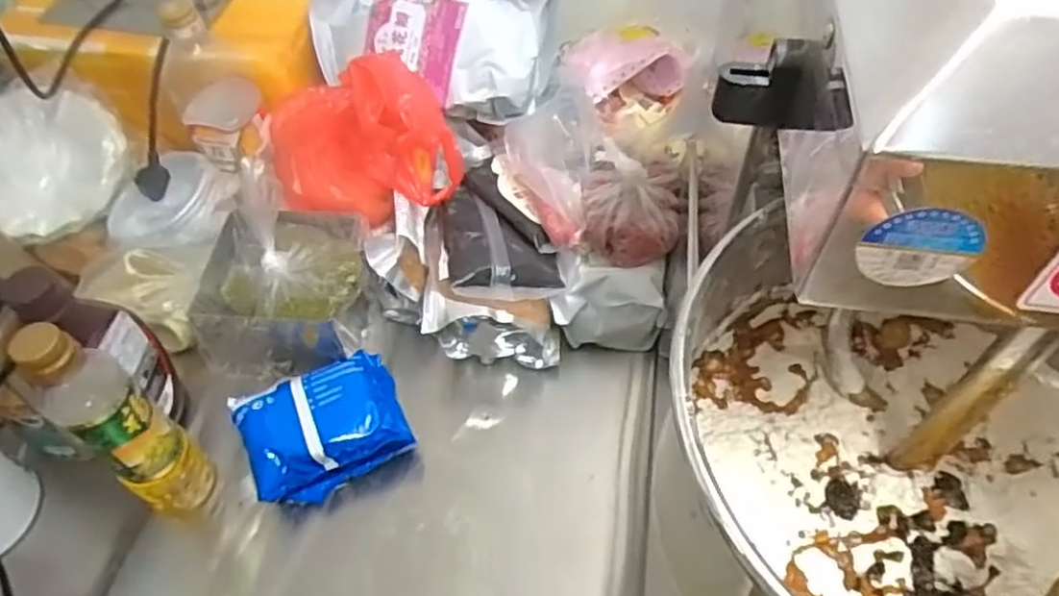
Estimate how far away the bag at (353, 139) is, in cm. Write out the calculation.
Opposite edges: (276, 176), (443, 112)
True span ≈ 18.0 cm
Span in the image = √((443 - 276)² + (176 - 112)²) = 179 px
Focal length ≈ 710 px
Depth = focal length × true span / span in the image = 710 × 18.0 / 179 = 71.4 cm
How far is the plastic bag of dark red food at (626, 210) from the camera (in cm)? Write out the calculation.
Opposite edges: (610, 138), (610, 265)
True span ≈ 12.5 cm
Span in the image = 265 - 138 = 127 px
Depth = focal length × true span / span in the image = 710 × 12.5 / 127 = 69.9 cm
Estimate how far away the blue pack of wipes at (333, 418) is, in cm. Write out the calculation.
Opposite edges: (249, 463), (401, 404)
True span ≈ 14.5 cm
Span in the image = √((401 - 249)² + (463 - 404)²) = 163 px
Depth = focal length × true span / span in the image = 710 × 14.5 / 163 = 63.2 cm
